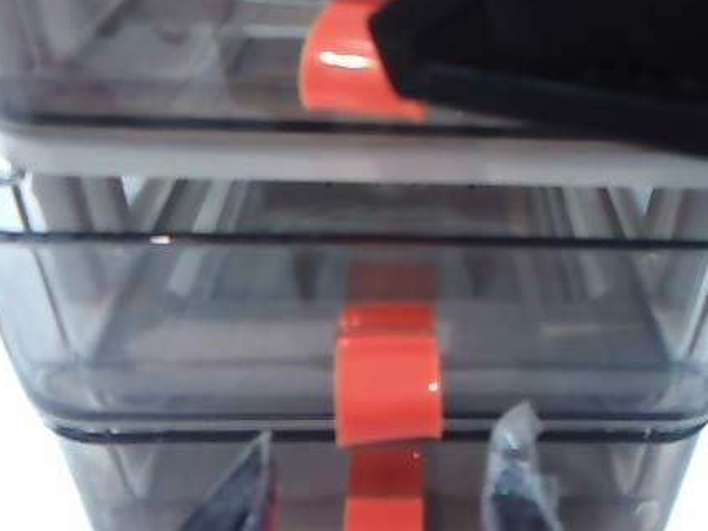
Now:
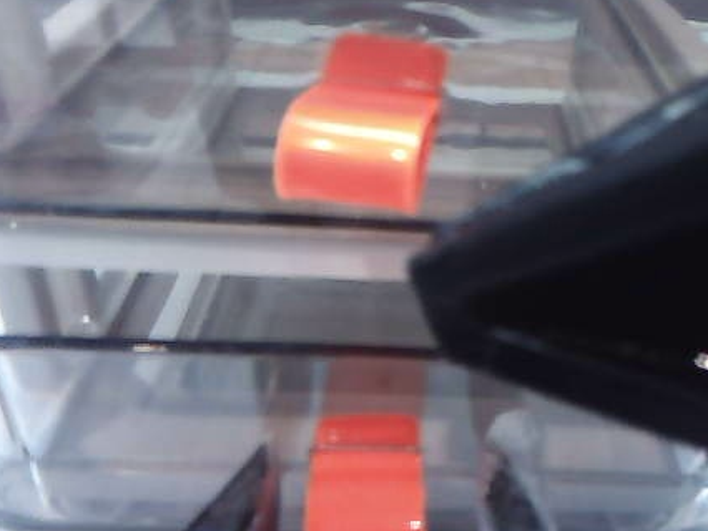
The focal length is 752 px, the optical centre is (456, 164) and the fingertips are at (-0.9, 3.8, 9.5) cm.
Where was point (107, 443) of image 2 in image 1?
[147, 348]
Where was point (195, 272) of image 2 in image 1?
[225, 180]
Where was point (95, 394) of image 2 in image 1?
[135, 304]
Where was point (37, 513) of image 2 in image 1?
[85, 405]
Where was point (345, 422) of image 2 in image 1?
[365, 310]
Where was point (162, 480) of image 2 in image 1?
[199, 371]
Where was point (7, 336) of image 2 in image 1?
[53, 232]
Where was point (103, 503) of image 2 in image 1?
[145, 398]
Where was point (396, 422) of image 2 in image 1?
[410, 309]
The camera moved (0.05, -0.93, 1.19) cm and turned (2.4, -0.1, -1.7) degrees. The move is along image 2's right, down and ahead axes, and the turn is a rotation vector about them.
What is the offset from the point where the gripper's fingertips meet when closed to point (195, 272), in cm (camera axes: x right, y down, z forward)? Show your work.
Same point in image 1: (225, 180)
Lens distortion: small
With the camera's turn undone = (225, 180) rotated by (-2.4, 0.1, 1.7) degrees = (225, 205)
Parallax in y = 205 − 272 = -67 px
Pixels from centre = 205 − 164 = 41 px
Depth = (focal length × move down − pixels from centre × move ahead) ÷ parallax = (752 × (-0.93) − 41 × 1.19) ÷ (-67) = (-699.36 − 48.79) ÷ (-67) = -748.15 ÷ (-67) = 11.2 cm
Right of the camera = (x − centre x) × depth ÷ focal length = (195 − 456) × 11.2 ÷ 752 = -3.9 cm
Down from the camera = (y − centre y) × depth ÷ focal length = (272 − 164) × 11.2 ÷ 752 = 1.6 cm
Offset = (right, down, depth) − fingertips = (-3.9, 1.6, 11.2) − (-0.9, 3.8, 9.5) = (-3.0, -2.2, 1.7) cm
Between the fingers? no
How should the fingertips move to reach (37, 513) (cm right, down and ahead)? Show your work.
Same point in image 1: (85, 405)
Lens distortion: small
With the camera's turn undone = (85, 405) rotated by (-2.4, 0.1, 1.7) degrees = (74, 429)
Parallax in y = 429 − 513 = -84 px
Pixels from centre = 429 − 164 = 265 px
Depth = (focal length × move down − pixels from centre × move ahead) ÷ parallax = (752 × (-0.93) − 265 × 1.19) ÷ (-84) = (-699.36 − 315.35) ÷ (-84) = -1014.71 ÷ (-84) = 12.1 cm
Right of the camera = (x − centre x) × depth ÷ focal length = (37 − 456) × 12.1 ÷ 752 = -6.7 cm
Down from the camera = (y − centre y) × depth ÷ focal length = (513 − 164) × 12.1 ÷ 752 = 5.6 cm
Offset = (right, down, depth) − fingertips = (-6.7, 5.6, 12.1) − (-0.9, 3.8, 9.5) = (-5.8, 1.8, 2.6) cm
Between the fingers? no
